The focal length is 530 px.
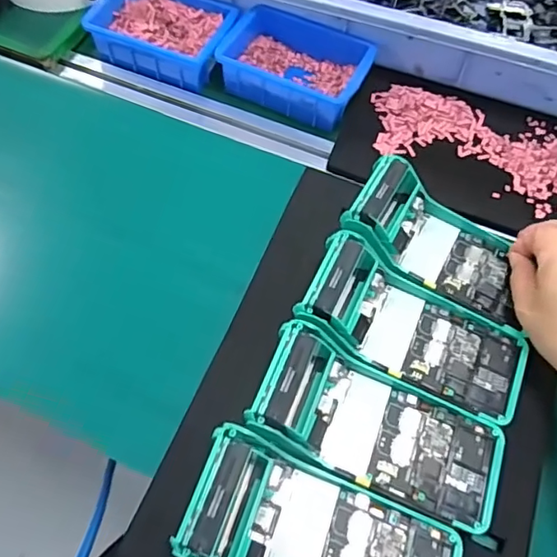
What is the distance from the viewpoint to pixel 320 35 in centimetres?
55.4

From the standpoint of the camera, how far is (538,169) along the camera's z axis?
0.503 m

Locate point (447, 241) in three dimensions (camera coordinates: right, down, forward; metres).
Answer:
(0.146, -0.034, 0.459)

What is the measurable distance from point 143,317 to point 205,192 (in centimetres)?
21.2

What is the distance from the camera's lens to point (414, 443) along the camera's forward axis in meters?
0.392

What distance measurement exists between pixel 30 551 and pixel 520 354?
1.016m

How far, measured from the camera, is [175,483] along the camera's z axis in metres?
0.384

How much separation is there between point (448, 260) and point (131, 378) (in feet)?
1.769

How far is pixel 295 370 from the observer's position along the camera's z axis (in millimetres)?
356

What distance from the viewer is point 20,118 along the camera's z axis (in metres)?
0.645

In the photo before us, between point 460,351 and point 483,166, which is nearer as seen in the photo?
point 460,351

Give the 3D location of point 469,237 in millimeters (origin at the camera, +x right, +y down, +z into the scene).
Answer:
(165, -38, 461)

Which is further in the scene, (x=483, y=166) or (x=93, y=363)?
(x=93, y=363)

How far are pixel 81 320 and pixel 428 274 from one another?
0.516 m

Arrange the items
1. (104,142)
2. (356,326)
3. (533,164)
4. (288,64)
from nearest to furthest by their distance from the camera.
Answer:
(356,326)
(533,164)
(288,64)
(104,142)

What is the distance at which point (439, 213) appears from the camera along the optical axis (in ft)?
1.521

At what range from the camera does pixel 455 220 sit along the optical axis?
46.5cm

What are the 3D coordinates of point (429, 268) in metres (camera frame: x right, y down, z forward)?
(0.126, -0.010, 0.445)

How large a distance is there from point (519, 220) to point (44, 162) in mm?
558

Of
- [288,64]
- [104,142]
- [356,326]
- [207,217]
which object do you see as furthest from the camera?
[207,217]

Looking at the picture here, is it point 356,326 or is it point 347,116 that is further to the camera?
point 347,116

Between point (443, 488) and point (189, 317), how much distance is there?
527 millimetres

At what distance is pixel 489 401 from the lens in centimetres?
40.4
